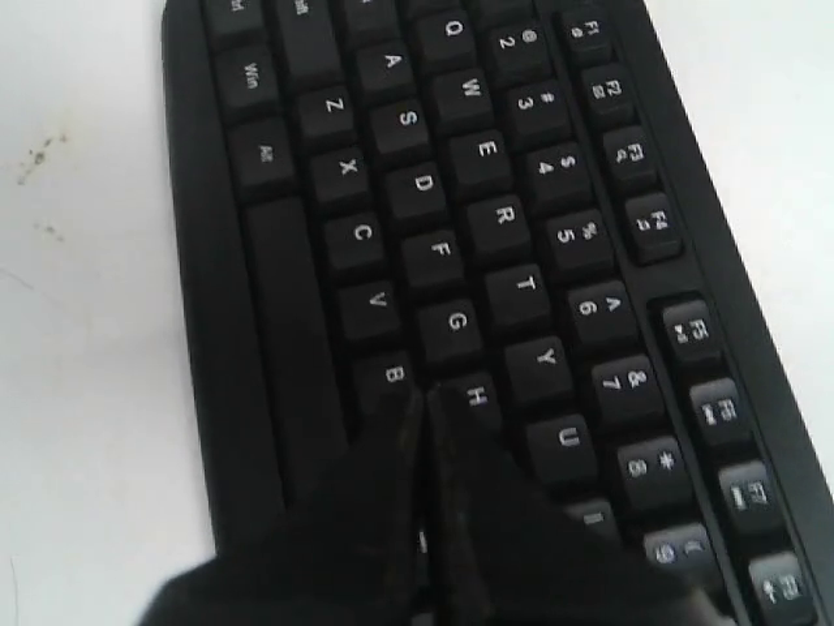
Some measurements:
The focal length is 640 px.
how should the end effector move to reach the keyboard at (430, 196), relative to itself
right: 0.003 m / up: 0.036 m / forward: 0.068 m

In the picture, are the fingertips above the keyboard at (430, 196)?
no

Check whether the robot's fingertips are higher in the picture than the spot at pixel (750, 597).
yes

